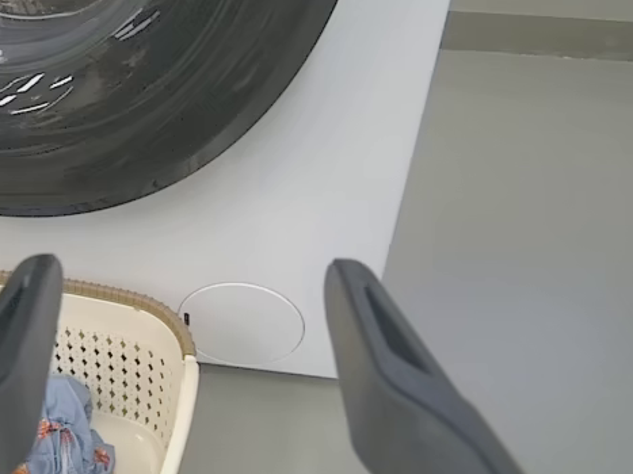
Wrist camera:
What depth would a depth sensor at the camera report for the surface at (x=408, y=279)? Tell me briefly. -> 72.7 centimeters.
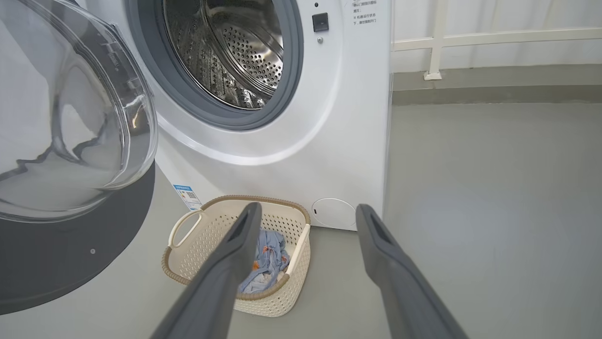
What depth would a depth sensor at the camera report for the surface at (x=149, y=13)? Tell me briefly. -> 40.1 centimeters.
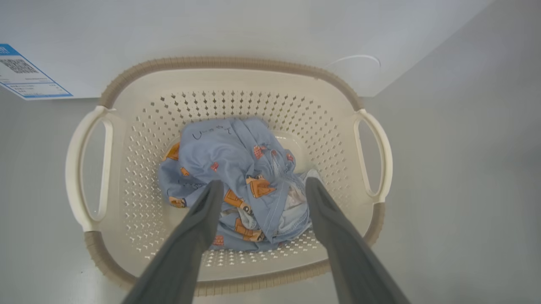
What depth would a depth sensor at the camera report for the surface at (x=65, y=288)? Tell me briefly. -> 24.0 centimeters.
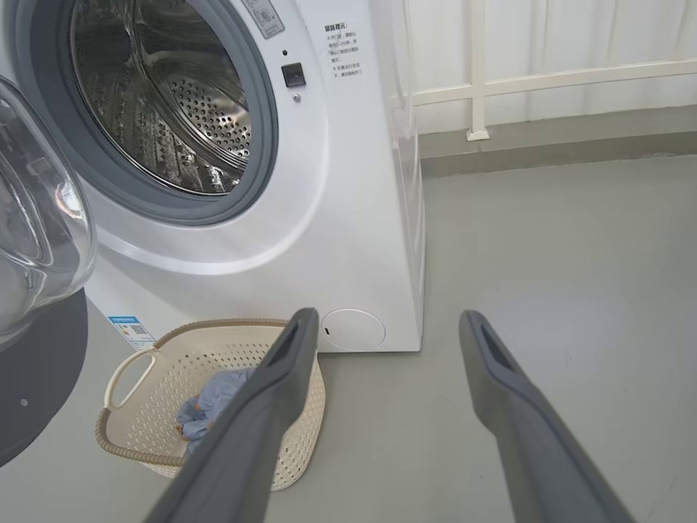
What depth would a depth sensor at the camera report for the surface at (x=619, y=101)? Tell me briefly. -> 104.9 centimeters.
